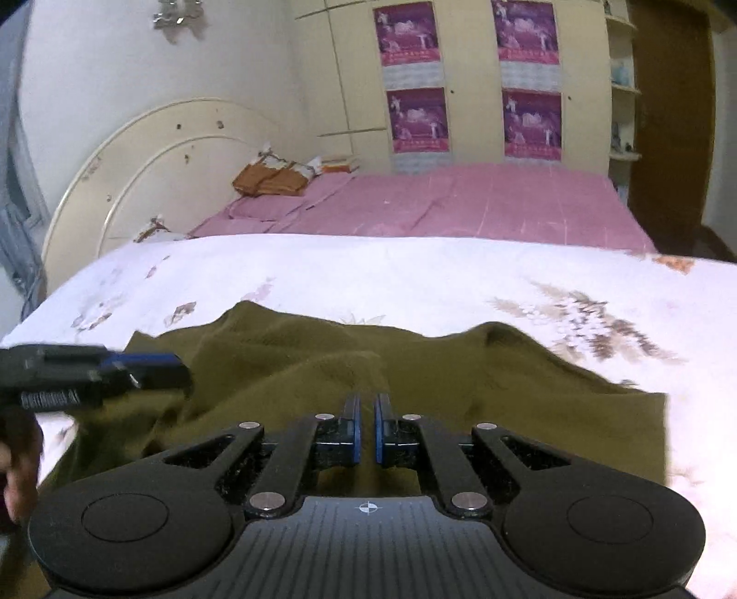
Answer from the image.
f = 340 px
[request] Depth-wise, which is further back, the bed at (369, 277) or the surface at (564, 410)?
a. the bed at (369, 277)
b. the surface at (564, 410)
[reply] a.
[request] Guess how far the surface at (605, 160) is from the lens.
a. 1.7 ft
b. 9.2 ft
c. 3.0 ft
d. 5.2 ft
[reply] d.
[request] From where this photo was taken, how far away is the surface at (389, 54)?
a. 3.0 ft
b. 5.4 ft
[reply] b.
[request] Distance to the surface at (353, 119) exceeds distance to the surface at (458, 79) by how much?
a. 0.7 ft
b. 0.5 ft
c. 1.2 ft
d. 1.8 ft
[reply] c.
[request] Which is closer to where the photo was taken from, the surface at (133, 232) or the surface at (341, 132)?
a. the surface at (341, 132)
b. the surface at (133, 232)
[reply] b.
[request] If I drew a straight line from the surface at (458, 79) to the bed at (369, 277), how long would it be?
a. 6.3 ft
b. 10.2 ft
c. 16.6 ft
[reply] a.
[request] How far does the surface at (389, 54) sit from the surface at (564, 410)?
a. 15.1 ft
b. 31.7 ft
c. 7.3 ft
d. 66.1 ft
[reply] c.
